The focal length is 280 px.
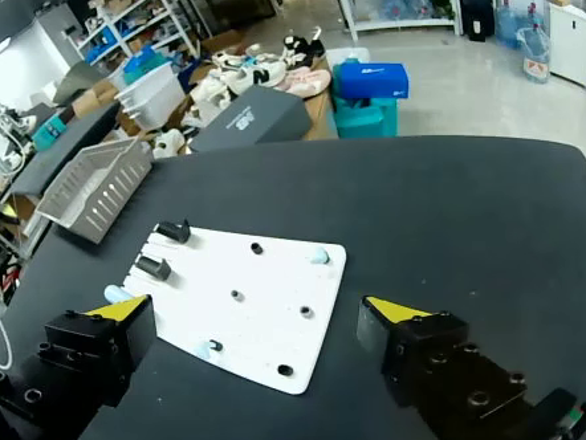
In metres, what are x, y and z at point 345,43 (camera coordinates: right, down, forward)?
(0.615, -1.854, 2.514)

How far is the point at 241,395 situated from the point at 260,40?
4.187 m

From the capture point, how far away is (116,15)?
2.496m

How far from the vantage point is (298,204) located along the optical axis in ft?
1.177

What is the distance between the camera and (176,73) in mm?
2672

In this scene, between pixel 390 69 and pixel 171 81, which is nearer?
pixel 390 69

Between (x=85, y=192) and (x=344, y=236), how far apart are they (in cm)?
71.0

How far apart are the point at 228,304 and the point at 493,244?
0.967 feet

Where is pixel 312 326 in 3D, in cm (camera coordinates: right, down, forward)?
(2.0, 10.1, 25.3)

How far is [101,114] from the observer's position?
1192 mm

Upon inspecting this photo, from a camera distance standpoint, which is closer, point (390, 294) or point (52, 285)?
point (390, 294)

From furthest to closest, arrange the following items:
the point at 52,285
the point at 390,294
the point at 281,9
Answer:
1. the point at 281,9
2. the point at 52,285
3. the point at 390,294

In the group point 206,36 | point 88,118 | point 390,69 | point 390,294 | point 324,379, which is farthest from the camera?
point 206,36

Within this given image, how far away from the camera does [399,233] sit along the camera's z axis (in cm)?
29.0

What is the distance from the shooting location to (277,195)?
1.249 feet

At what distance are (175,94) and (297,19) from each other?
3.158 m

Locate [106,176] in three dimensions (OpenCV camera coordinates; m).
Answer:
(-0.355, -0.078, 0.446)

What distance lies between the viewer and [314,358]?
234 mm

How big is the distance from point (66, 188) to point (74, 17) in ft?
17.052

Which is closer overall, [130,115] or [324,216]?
[324,216]

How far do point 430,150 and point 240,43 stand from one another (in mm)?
2842

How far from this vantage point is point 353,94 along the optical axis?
1.211 meters

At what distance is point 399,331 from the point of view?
0.244 feet
